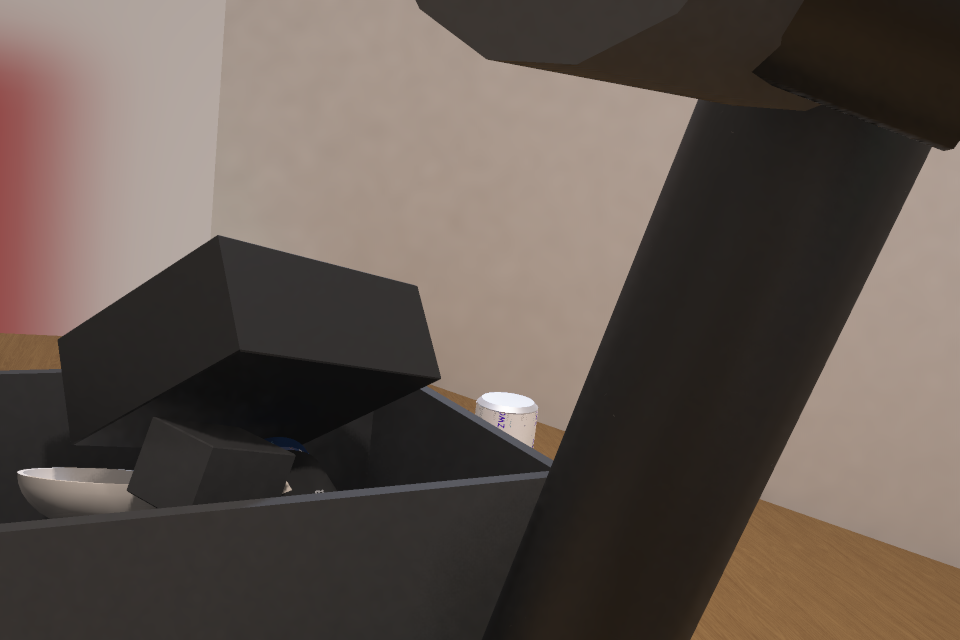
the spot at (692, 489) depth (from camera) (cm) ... 33.1
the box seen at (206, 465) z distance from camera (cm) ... 54.6
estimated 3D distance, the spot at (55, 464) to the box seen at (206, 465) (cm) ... 20.5
